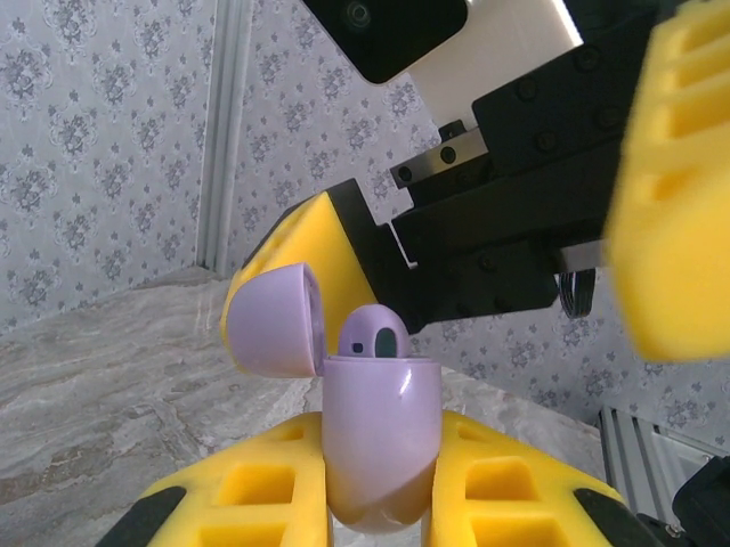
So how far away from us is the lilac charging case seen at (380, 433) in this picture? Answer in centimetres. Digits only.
6.8
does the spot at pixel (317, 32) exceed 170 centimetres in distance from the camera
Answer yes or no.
no
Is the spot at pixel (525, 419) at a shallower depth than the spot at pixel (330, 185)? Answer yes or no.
yes
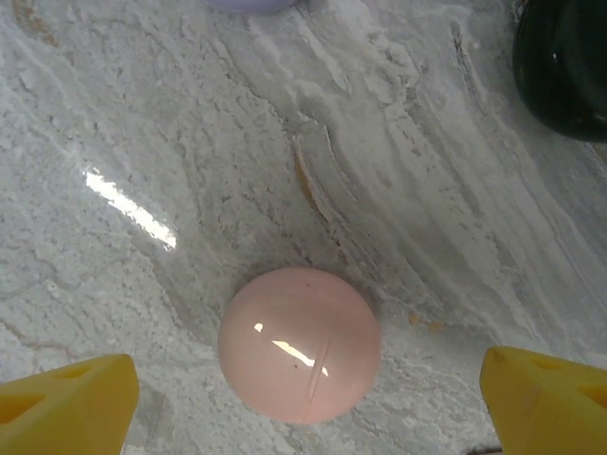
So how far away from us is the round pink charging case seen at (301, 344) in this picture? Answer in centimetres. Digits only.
10.4
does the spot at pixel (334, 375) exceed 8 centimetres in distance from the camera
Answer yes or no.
yes
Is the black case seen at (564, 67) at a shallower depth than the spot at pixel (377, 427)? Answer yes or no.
yes
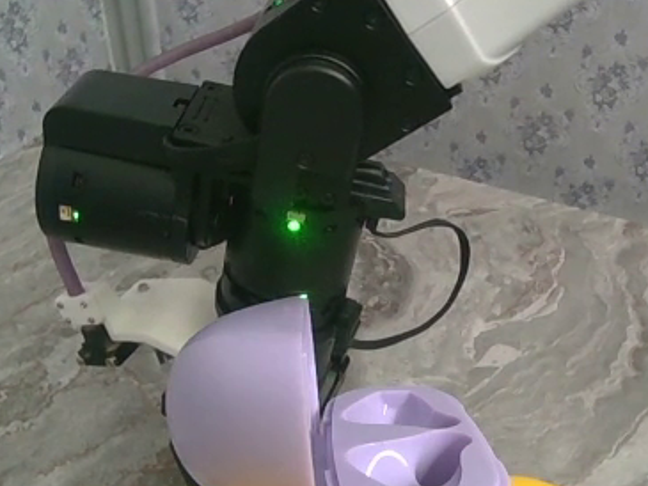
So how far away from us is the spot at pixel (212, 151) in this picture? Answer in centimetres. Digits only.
24.7
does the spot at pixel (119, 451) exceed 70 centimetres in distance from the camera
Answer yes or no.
no
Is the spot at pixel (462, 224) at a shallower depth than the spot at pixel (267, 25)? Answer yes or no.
no
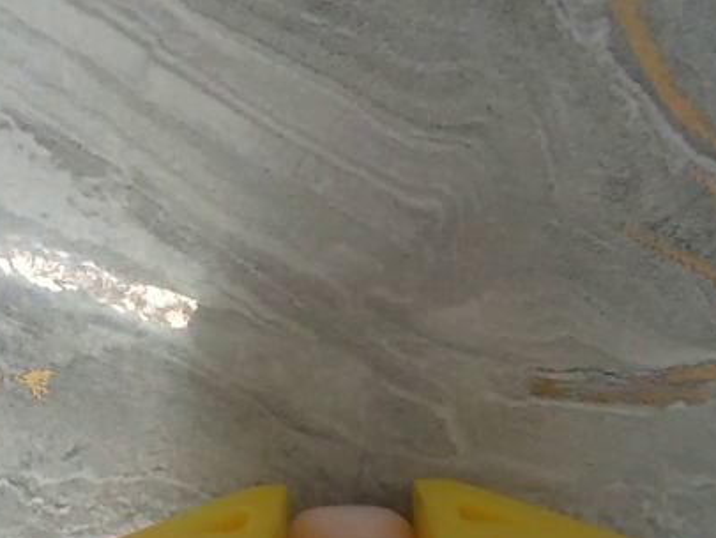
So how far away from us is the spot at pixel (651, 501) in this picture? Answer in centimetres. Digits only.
9.1
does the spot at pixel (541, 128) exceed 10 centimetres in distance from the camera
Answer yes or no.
no
